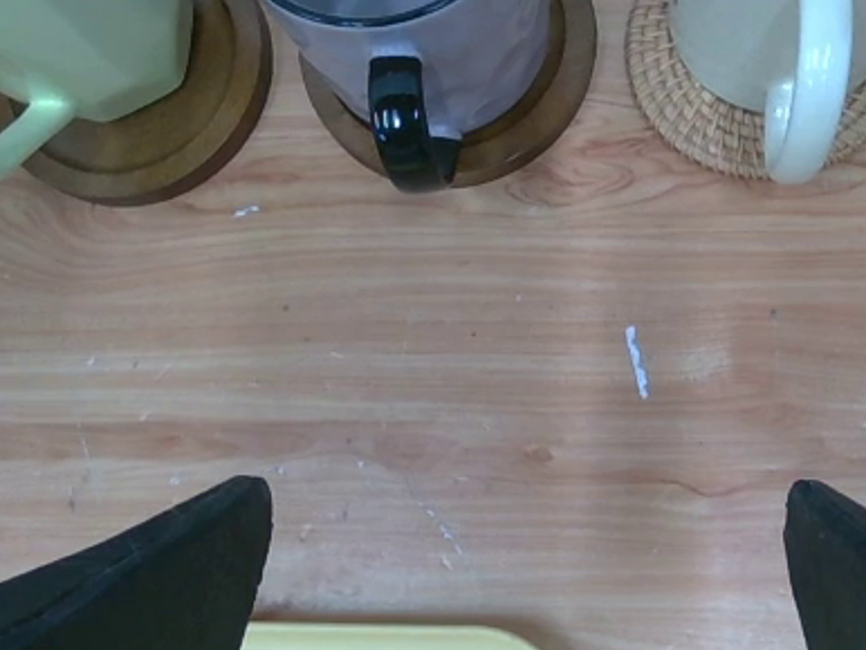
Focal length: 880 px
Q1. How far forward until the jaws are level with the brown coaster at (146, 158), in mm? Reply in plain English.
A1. In the pointing direction, the distance still to close between the jaws and the brown coaster at (146, 158) is 192 mm.

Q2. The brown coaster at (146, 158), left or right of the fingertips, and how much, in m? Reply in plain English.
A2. The horizontal offset in the image from the tool tip to the brown coaster at (146, 158) is 0.147 m left.

